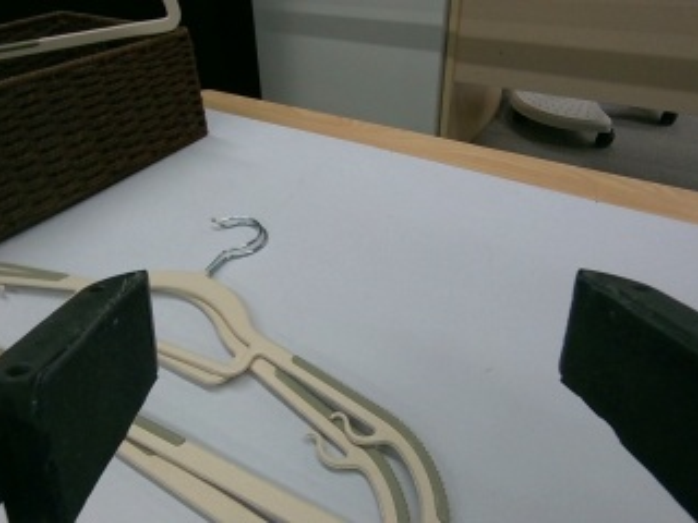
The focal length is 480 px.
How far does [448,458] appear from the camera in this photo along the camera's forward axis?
242 millimetres

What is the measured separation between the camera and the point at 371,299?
0.333m

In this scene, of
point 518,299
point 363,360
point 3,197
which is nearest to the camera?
point 363,360

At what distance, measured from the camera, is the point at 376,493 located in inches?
8.95

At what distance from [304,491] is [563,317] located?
19.7cm

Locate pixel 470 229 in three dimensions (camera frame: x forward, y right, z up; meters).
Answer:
(0.393, 0.098, 0.026)

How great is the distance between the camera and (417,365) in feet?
0.946

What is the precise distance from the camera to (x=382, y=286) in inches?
13.51

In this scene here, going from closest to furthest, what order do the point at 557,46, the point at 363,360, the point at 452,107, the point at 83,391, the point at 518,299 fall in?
the point at 83,391
the point at 363,360
the point at 518,299
the point at 557,46
the point at 452,107

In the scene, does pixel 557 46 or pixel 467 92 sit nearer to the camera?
pixel 557 46

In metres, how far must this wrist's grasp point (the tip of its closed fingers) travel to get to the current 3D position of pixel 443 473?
0.163

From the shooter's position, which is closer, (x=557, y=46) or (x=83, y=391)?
(x=83, y=391)

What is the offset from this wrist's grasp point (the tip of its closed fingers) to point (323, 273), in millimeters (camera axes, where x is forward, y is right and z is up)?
(244, -20, -3)

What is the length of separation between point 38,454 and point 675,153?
205.7 centimetres

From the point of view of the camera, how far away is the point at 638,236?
1.241ft

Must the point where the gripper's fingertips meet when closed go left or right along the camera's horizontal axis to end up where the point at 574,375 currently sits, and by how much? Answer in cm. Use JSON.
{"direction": "right", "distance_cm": 4.3}

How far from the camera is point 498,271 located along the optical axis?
0.352 meters

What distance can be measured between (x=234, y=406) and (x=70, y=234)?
25.6 cm

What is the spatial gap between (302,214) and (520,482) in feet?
0.879

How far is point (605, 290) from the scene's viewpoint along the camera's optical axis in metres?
0.088

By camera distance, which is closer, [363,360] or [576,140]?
[363,360]

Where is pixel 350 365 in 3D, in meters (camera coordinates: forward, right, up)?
(0.289, 0.000, -0.063)

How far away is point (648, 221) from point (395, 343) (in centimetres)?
24.4

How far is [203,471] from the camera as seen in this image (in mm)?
236

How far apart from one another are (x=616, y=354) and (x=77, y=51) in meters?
0.735

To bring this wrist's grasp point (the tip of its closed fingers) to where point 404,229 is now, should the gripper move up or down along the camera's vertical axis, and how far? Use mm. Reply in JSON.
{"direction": "up", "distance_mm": 32}

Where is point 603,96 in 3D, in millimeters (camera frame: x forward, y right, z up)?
(1309, 676, 440)
